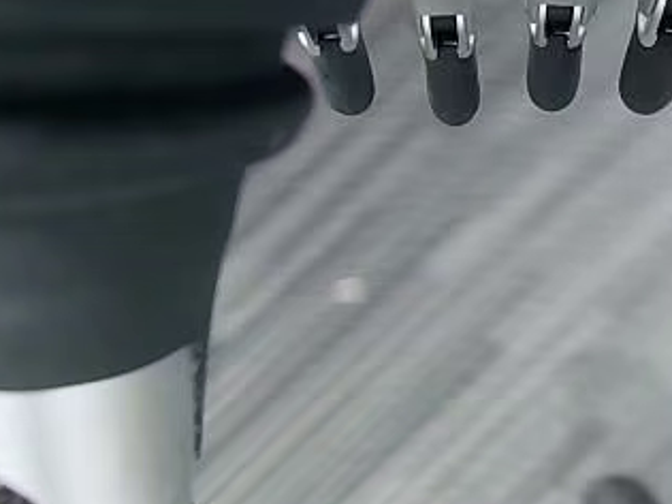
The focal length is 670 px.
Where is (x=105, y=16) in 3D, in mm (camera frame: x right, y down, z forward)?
(-16, -17, 51)

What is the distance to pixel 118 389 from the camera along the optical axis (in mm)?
69

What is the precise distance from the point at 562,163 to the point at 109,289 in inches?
24.78

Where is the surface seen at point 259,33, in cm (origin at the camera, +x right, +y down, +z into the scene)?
(-0.6, -1.9, 5.9)

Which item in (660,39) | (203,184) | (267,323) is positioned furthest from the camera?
(267,323)

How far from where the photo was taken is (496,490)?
1.983ft

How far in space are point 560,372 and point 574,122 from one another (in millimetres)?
243

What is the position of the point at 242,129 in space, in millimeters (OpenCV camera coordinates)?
(-8, -11, 63)

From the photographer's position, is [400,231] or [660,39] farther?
[400,231]

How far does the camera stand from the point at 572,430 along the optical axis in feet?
1.927

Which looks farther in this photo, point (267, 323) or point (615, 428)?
point (267, 323)

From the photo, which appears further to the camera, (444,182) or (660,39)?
(444,182)

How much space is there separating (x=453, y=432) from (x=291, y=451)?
171mm

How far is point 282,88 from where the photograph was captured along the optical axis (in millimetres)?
67

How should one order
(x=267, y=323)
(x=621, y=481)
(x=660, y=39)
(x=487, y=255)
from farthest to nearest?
(x=267, y=323), (x=487, y=255), (x=621, y=481), (x=660, y=39)

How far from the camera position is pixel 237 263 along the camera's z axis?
2.501 feet

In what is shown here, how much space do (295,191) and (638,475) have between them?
44.5cm

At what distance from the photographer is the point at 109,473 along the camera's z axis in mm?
76

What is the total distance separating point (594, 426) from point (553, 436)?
0.123 ft

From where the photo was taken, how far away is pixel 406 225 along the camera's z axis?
2.264ft

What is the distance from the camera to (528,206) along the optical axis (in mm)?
642

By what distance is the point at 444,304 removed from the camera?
657mm

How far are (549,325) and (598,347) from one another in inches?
1.89
